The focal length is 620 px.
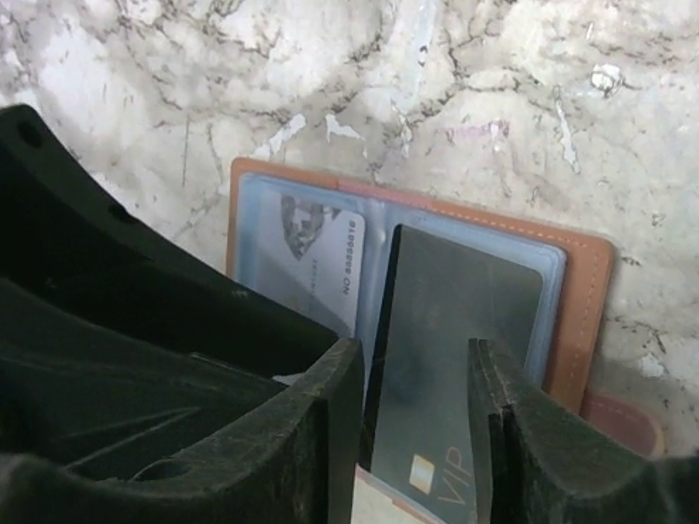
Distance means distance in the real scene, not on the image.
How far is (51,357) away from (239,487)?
0.344 feet

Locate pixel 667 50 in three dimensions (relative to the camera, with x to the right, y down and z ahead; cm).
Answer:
(7.5, -5.0, 13.6)

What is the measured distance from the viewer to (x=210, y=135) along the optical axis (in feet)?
0.91

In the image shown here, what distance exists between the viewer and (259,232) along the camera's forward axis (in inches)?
9.46

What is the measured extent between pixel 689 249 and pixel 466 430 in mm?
81

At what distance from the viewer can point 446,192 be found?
18.7 centimetres

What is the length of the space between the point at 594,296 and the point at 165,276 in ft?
0.40

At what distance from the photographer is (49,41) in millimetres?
385

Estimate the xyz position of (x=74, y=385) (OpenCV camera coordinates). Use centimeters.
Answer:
(-6.7, 3.1, 16.4)

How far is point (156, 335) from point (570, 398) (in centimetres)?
12.7

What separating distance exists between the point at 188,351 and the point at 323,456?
0.12 meters

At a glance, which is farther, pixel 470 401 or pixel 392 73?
pixel 392 73

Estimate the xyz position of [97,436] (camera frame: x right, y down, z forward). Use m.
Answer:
(-0.065, 0.046, 0.171)

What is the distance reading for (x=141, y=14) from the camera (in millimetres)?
307

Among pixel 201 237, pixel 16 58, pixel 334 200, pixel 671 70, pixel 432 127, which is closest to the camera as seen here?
pixel 671 70

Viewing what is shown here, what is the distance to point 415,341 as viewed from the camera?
188 millimetres

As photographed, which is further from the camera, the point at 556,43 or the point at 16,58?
the point at 16,58

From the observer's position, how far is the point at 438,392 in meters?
0.18

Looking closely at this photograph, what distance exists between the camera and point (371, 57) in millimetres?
204

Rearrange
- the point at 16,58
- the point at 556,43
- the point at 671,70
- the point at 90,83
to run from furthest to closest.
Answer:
1. the point at 16,58
2. the point at 90,83
3. the point at 556,43
4. the point at 671,70

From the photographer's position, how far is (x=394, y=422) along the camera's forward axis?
198 millimetres

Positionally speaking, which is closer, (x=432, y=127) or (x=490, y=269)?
(x=490, y=269)

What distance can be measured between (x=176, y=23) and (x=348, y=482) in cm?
23.5
